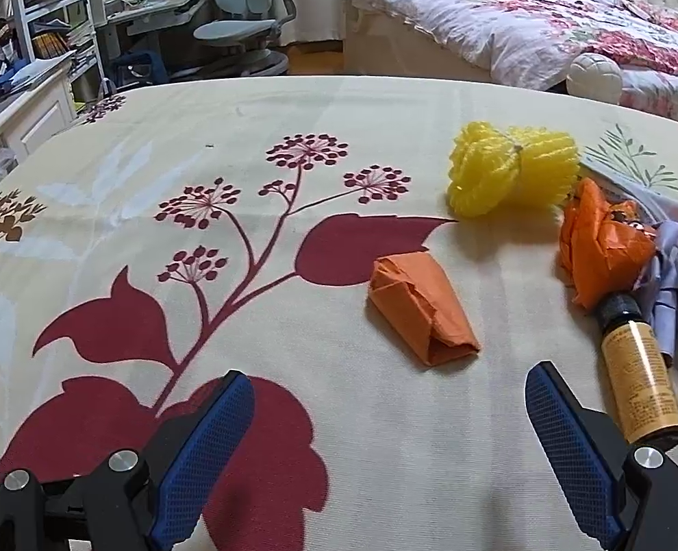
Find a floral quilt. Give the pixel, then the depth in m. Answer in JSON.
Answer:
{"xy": [589, 30], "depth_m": 0.590}

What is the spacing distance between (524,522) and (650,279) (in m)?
0.112

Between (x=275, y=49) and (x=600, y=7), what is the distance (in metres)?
2.062

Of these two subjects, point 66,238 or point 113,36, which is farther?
point 113,36

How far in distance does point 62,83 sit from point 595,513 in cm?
137.1

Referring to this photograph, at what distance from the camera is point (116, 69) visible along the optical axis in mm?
1580

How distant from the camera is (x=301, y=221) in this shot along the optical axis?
223 millimetres

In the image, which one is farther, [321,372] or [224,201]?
[224,201]

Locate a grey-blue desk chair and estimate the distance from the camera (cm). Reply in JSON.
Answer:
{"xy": [246, 9], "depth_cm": 199.5}

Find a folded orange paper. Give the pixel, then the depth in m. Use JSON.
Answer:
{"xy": [424, 311], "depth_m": 0.154}

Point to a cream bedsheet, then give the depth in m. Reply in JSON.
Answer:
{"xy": [418, 523], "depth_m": 0.113}

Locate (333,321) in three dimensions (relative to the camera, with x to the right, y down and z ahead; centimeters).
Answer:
(-0.2, 1.9, 17.4)

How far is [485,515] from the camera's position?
11.2 centimetres

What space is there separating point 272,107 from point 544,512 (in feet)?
1.143

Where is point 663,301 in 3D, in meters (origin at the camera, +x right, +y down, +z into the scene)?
(0.141, 0.012, 0.143)

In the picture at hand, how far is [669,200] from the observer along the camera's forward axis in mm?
183

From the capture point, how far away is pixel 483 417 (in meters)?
0.138

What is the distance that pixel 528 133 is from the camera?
7.68 inches

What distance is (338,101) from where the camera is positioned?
345 millimetres

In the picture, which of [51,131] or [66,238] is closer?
[66,238]

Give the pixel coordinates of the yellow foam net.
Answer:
(510, 167)

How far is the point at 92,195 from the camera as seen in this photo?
261 millimetres
